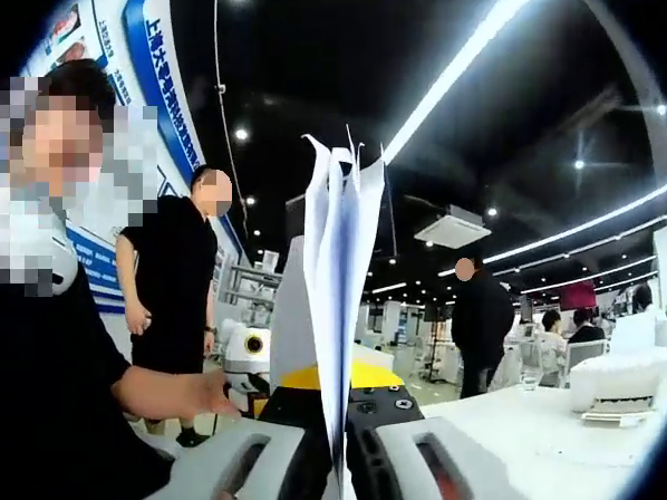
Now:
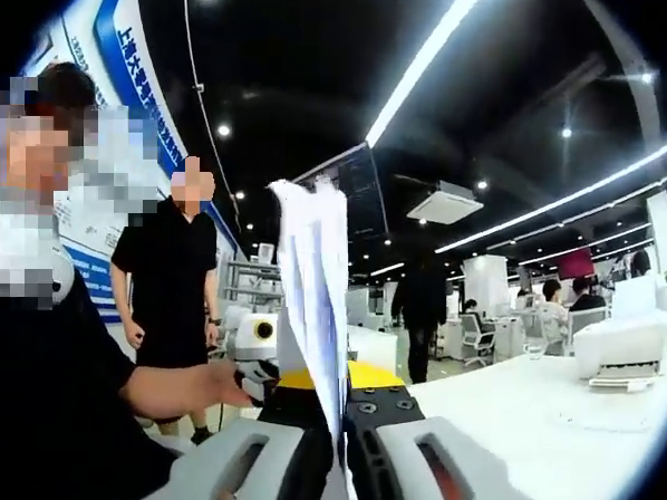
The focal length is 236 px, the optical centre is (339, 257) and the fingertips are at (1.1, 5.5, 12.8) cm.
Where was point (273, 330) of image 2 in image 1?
[264, 345]
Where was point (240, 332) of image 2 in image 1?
[230, 345]
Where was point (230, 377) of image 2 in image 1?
[219, 387]
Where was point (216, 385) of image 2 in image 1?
[207, 393]
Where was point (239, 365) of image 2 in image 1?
[228, 376]
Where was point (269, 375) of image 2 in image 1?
[255, 388]
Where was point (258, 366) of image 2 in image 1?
[246, 379]
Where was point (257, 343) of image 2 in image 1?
[246, 356]
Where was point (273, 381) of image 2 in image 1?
[258, 393]
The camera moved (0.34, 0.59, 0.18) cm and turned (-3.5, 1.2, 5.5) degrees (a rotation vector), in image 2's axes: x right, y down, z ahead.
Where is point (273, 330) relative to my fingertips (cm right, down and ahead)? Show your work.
In image 1: (264, 345)
Lens distortion: small
Without the rotation = (264, 345) rotated by (3.5, -1.2, -5.5) degrees = (268, 336)
Disparity in y = 336 − 330 = 6 px, too small to triangulate
Depth by eye ≈ 27.8 cm
Right of the camera ≈ -8.3 cm
Down from the camera ≈ 9.3 cm
Offset = (right, down, depth) − fingertips = (-8.3, 9.3, 27.8) − (1.1, 5.5, 12.8) = (-9.4, 3.8, 15.0) cm
Would closing now pinch that exact spot? no
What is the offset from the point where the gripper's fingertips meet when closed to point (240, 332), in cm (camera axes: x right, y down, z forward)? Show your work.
In image 1: (230, 345)
Lens distortion: too large to triangulate
Depth by eye ≈ 26.6 cm
Right of the camera ≈ -12.4 cm
Down from the camera ≈ 9.4 cm
Offset = (right, down, depth) − fingertips = (-12.4, 9.4, 26.6) − (1.1, 5.5, 12.8) = (-13.5, 3.9, 13.8) cm
Would closing now pinch that exact spot? no
